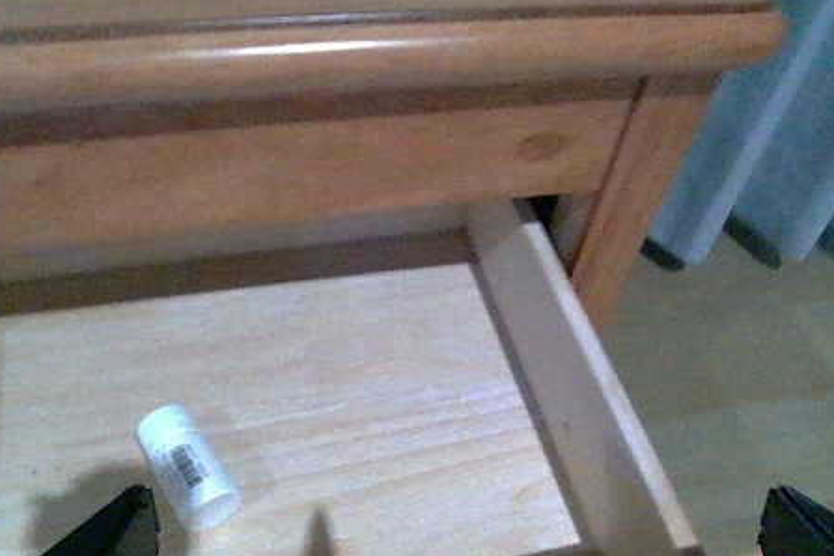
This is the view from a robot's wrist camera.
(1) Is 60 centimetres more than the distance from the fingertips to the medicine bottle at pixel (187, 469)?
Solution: Yes.
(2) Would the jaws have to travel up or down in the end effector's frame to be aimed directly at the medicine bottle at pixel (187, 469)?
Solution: Down.
